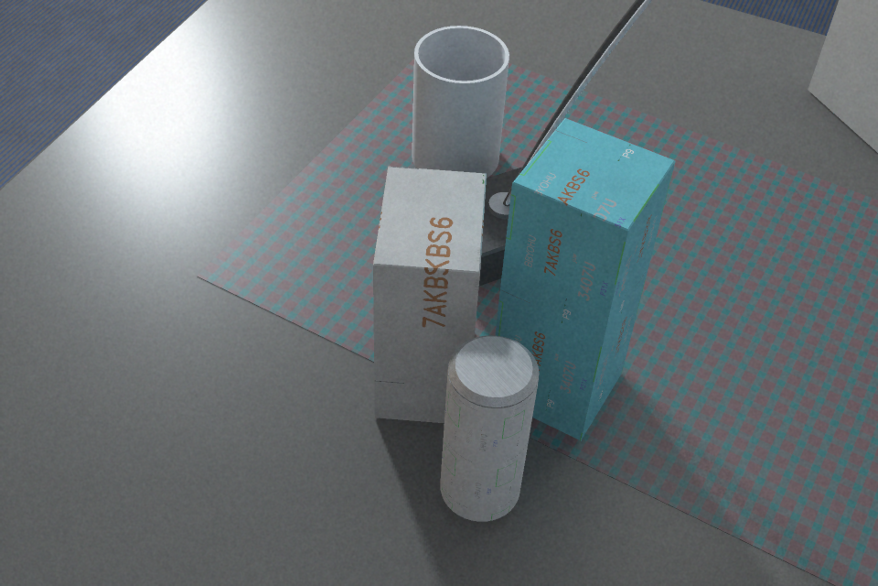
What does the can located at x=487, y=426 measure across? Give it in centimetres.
5.0cm
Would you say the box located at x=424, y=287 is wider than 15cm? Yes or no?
no
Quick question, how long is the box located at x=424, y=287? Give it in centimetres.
17.8cm
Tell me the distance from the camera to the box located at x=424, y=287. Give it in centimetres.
68.7cm
